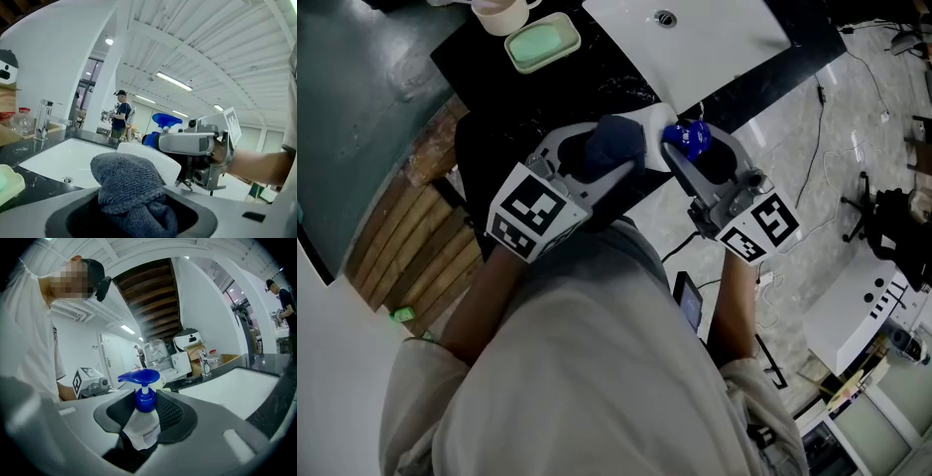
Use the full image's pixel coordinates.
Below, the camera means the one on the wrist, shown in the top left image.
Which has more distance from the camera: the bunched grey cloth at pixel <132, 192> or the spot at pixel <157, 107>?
That would be the spot at pixel <157, 107>.
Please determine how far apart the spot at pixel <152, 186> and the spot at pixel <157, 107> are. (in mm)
Around 5057 mm, point to point.
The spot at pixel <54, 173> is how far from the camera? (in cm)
Close to 29.5 cm.
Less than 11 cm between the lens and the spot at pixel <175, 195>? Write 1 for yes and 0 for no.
1
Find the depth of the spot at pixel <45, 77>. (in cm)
It's 80.9 cm away.
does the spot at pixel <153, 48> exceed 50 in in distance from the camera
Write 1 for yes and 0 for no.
1
